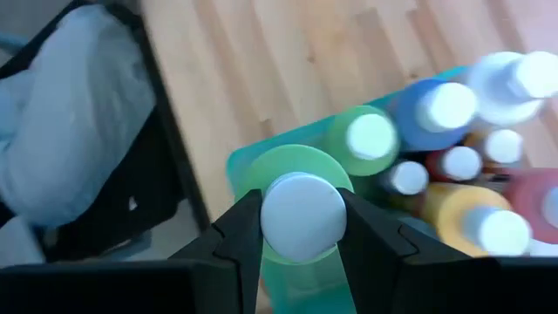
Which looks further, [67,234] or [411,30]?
[67,234]

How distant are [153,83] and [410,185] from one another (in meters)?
0.323

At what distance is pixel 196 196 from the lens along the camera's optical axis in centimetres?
35.2

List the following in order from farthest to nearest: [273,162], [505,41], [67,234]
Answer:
[67,234] > [505,41] > [273,162]

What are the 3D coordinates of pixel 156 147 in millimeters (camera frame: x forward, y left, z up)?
(618, 263, 16)

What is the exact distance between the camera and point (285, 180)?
0.091 m

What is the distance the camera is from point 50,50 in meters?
0.466

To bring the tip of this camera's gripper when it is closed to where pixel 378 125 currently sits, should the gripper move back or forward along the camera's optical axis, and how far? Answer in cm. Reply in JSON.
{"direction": "forward", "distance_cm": 5.8}

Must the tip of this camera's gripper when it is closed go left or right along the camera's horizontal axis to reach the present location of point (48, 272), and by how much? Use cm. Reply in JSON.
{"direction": "left", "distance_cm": 3.8}

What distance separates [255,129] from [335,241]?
0.266 meters

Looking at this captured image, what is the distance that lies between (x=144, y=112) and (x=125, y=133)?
5.7 cm

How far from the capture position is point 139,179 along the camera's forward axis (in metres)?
0.620

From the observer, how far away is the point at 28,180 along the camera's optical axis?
0.525 meters

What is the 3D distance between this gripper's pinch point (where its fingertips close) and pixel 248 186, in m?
0.024

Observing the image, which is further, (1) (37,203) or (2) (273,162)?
(1) (37,203)

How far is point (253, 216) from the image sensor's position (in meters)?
0.081

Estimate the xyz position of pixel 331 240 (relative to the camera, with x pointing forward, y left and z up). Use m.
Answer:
(0.091, -0.017, -0.027)

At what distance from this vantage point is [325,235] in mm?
91

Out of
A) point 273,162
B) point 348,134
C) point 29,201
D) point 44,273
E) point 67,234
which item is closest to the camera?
point 44,273

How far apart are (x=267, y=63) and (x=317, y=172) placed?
0.265m

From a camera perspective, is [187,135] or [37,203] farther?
[37,203]

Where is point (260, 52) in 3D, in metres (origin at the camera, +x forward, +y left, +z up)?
(0.349, 0.021, 0.126)

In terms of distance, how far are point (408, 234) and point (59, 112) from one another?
23.07 inches

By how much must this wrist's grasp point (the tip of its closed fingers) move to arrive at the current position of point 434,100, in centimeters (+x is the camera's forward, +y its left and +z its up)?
(5.6, -8.1, 5.0)

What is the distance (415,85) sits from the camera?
0.635 feet

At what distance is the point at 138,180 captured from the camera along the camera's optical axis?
0.620 meters

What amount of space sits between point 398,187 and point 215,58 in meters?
0.263
